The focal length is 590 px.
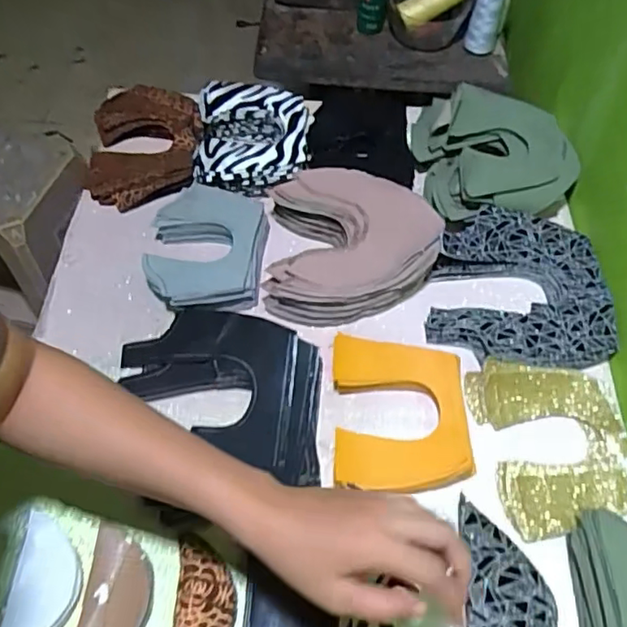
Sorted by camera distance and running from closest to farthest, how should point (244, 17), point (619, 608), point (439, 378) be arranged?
1. point (619, 608)
2. point (439, 378)
3. point (244, 17)

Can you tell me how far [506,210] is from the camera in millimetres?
667

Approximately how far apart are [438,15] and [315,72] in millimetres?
209

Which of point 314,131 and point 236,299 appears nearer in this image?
point 236,299

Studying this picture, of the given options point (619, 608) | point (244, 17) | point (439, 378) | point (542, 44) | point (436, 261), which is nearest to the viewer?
point (619, 608)

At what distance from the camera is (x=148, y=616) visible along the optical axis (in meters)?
0.477

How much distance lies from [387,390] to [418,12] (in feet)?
2.011

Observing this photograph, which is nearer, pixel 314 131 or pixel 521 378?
pixel 521 378

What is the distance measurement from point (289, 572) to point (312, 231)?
423 mm

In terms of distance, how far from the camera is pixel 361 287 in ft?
1.975

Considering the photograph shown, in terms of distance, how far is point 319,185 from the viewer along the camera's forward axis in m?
0.678

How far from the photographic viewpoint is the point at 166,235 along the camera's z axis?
0.683 m

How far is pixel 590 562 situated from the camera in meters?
0.479

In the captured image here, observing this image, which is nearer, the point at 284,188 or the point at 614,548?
the point at 614,548

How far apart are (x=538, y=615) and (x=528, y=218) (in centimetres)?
40.6

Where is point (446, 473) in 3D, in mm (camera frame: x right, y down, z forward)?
(120, 144, 531)

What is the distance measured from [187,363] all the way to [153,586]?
203mm

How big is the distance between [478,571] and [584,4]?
32.54 inches

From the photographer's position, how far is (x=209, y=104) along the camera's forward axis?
2.440ft

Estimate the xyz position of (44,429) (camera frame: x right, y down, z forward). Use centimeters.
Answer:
(-17.2, 7.4, 37.6)

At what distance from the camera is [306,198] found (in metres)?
0.670

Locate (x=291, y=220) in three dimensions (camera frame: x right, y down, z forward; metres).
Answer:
(-0.026, -0.109, 0.690)

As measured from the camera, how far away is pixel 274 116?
74.9 cm
